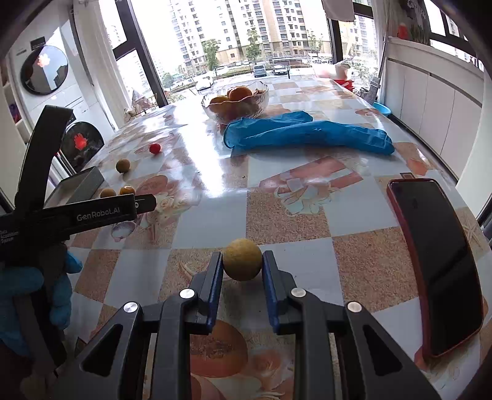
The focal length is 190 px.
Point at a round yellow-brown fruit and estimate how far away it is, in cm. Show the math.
Pixel: (241, 257)
Edge pixels: (242, 238), (242, 281)
Apparent size = 281 - 238 = 43 px
Physical size ≈ 2.6 cm
Distance from the camera = focal length · physical size / apparent size = 190 · 2.6 / 43 = 11.5 cm
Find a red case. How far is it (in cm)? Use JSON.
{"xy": [392, 196], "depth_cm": 13.1}
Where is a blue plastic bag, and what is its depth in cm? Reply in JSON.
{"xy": [296, 128], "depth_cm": 20.6}
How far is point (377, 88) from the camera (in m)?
1.089
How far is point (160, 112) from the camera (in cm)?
54.9
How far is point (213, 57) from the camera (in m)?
2.482
